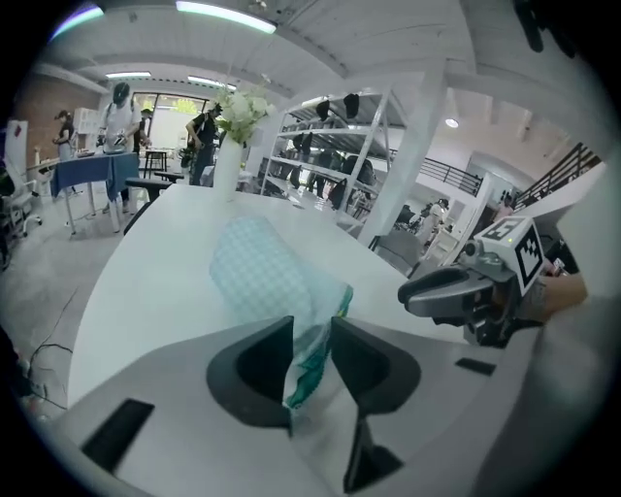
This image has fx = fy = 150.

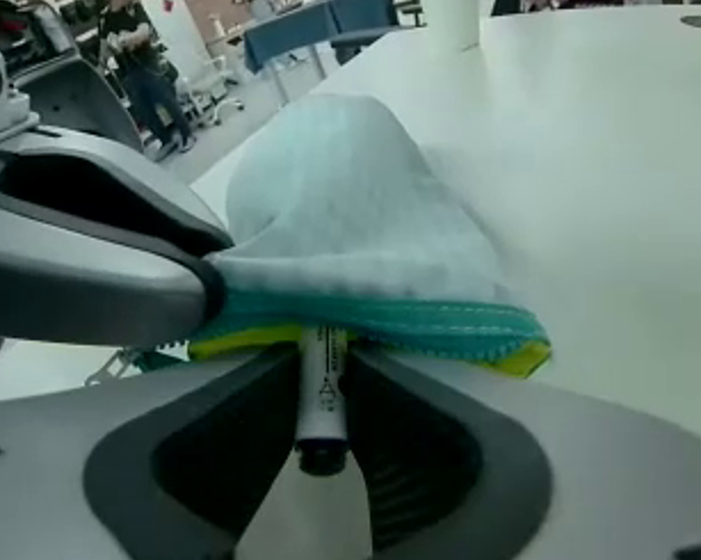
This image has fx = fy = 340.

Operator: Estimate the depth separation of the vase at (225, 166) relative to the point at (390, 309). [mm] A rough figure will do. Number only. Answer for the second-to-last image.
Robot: 108
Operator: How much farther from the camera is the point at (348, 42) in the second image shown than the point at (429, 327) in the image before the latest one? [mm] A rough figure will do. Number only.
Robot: 554
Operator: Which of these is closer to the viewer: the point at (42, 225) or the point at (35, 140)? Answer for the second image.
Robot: point at (42, 225)
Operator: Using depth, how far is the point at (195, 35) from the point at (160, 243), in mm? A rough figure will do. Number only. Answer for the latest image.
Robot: 4438
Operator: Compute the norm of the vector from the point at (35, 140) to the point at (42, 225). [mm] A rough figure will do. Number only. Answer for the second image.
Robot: 62
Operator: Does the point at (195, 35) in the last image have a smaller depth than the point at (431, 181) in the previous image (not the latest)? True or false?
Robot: true
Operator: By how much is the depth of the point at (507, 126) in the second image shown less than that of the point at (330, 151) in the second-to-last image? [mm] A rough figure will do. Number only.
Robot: 1245
